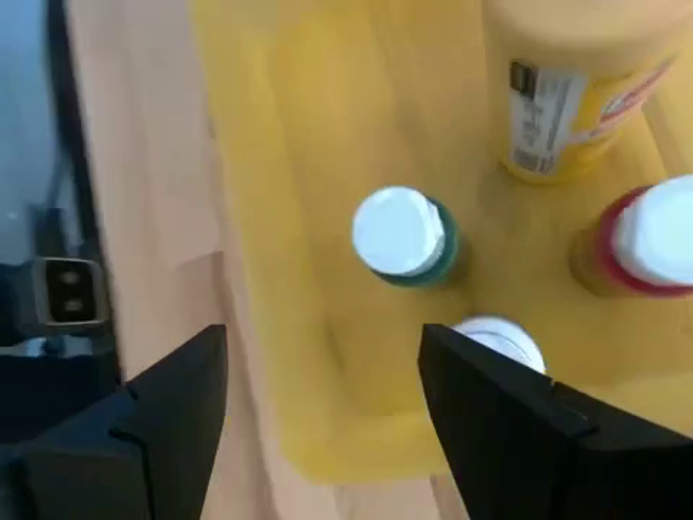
Cropping away the half of the image with the larger yellowish bottle at (581, 52), which half would be kept, left or right? Answer in JSON.
Answer:
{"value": "left"}
Suppose the larger yellowish bottle at (581, 52) were carried across to the other side of the gripper. Would the gripper then be to the right of it, as the camera sees it? Answer in JSON.
Answer:
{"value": "yes"}
